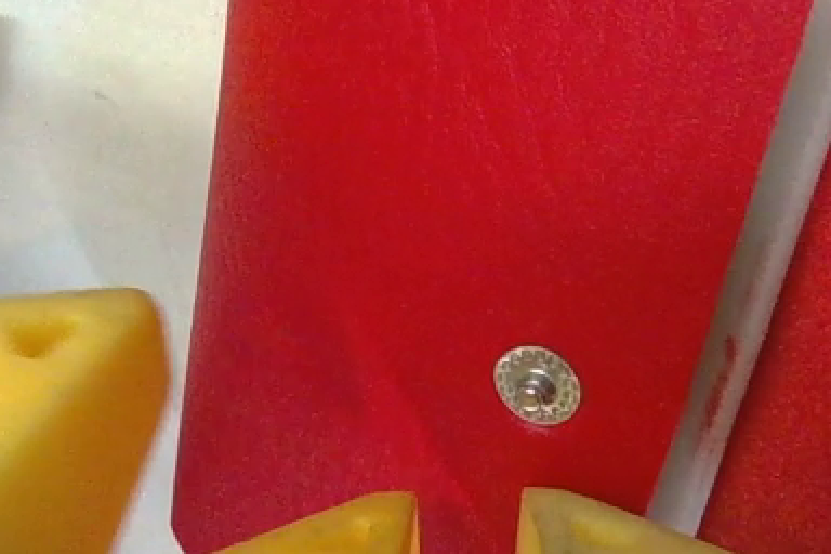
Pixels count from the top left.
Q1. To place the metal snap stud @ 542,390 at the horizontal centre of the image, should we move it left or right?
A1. left

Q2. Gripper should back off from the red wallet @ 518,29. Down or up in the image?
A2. down

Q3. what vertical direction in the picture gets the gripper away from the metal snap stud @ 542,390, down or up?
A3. down

